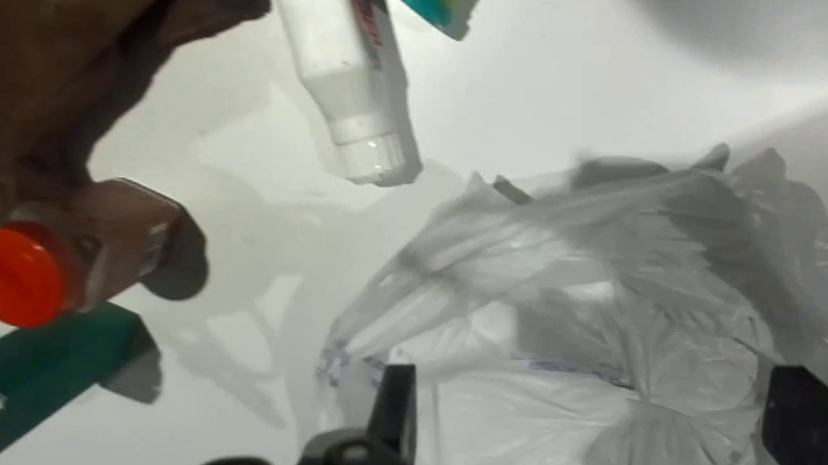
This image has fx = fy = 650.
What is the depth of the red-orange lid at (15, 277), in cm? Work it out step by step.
Actual size ≈ 4.3 cm
Endpoints: (1, 227), (30, 326)
Apparent size = √((30 − 1)² + (326 − 227)²) = 103 px
Depth = focal length × actual size / apparent size = 650 × 4.3 / 103 = 27.1 cm
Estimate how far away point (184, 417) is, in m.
0.425
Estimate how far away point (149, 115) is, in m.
0.355
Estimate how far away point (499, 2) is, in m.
0.327
